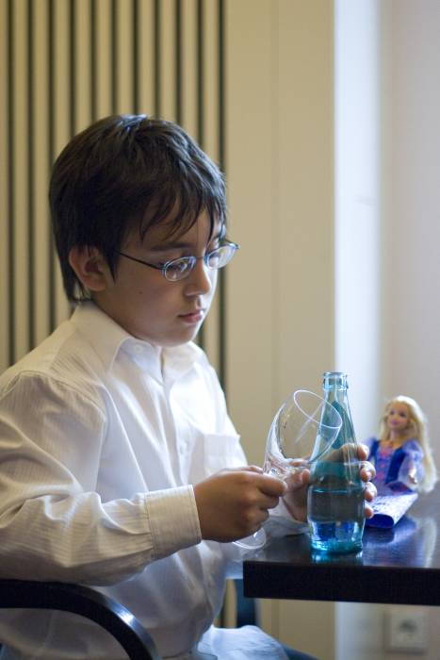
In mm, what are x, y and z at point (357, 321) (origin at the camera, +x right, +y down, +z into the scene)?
(324, -19, 2092)

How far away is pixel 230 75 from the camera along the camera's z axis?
2029mm

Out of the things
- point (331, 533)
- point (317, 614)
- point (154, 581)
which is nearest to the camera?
point (331, 533)

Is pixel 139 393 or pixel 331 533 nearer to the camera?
pixel 331 533

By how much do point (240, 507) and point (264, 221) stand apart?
105 cm

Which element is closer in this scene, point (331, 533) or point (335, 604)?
point (331, 533)

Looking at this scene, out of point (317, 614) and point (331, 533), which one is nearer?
point (331, 533)

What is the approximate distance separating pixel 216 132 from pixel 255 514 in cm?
118

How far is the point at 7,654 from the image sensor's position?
4.27 ft

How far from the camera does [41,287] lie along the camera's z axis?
218 cm

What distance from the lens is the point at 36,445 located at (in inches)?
45.6

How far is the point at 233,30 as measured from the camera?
203 centimetres

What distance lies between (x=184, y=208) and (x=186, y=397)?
0.40 meters

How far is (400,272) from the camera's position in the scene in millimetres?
2289

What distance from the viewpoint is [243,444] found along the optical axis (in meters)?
2.03

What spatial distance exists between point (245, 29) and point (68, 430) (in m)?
1.19

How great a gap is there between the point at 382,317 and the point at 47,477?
51.3 inches

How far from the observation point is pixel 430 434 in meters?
2.25

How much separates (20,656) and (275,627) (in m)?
0.93

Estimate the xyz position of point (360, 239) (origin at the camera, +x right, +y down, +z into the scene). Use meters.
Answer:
(0.33, -0.22, 2.12)

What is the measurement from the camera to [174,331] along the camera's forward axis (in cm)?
135

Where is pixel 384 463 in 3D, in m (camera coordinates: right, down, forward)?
(0.27, 0.22, 1.47)

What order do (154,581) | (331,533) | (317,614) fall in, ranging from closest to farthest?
(331,533) → (154,581) → (317,614)
